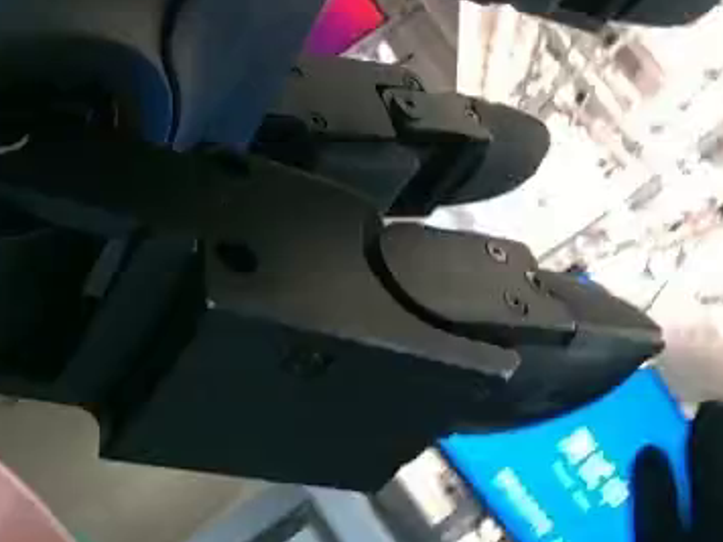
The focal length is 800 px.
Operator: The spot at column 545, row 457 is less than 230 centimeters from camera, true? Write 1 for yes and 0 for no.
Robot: 1
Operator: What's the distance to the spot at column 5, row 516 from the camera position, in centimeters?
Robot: 34.4 centimeters
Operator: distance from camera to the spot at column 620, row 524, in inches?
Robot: 46.7 inches
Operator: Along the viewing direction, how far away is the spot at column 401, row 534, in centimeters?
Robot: 111.7 centimeters
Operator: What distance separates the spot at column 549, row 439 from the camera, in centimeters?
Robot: 118.3 centimeters
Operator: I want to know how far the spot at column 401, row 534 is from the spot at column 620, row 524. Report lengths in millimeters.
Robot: 335 millimeters
